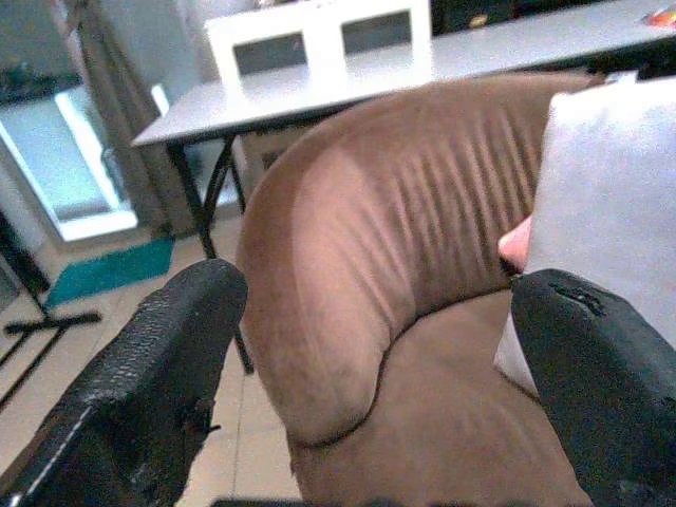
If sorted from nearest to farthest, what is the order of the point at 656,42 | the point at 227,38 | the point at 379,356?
the point at 379,356, the point at 656,42, the point at 227,38

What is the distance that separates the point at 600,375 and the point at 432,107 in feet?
2.470

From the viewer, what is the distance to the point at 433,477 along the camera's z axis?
0.522 metres

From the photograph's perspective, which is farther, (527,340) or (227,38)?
(227,38)

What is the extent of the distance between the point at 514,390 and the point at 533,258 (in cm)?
18.7

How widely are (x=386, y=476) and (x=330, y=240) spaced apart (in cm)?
31.9

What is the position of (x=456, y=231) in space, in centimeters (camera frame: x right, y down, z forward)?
(20.3, -3.6, 75.4)

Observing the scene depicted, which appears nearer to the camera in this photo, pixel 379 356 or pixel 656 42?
pixel 379 356

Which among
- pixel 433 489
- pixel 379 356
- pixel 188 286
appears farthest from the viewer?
pixel 379 356

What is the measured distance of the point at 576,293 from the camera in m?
0.082

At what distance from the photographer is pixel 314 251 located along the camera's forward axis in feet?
1.940

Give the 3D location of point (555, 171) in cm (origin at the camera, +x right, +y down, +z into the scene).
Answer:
(26.2, -9.9, 52.4)

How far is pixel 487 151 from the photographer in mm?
758

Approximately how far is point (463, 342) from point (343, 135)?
397 mm

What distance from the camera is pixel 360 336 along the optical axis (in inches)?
24.17

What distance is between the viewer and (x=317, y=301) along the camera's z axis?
55.8 cm

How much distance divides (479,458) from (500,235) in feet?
1.293

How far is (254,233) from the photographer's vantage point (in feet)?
1.981

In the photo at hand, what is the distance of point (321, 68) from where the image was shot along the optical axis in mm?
1279

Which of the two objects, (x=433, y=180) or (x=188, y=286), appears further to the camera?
(x=433, y=180)

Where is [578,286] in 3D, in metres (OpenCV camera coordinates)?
(0.046, 0.007, 0.084)

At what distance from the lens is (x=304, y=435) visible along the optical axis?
0.582m

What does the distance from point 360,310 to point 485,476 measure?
26.3 cm
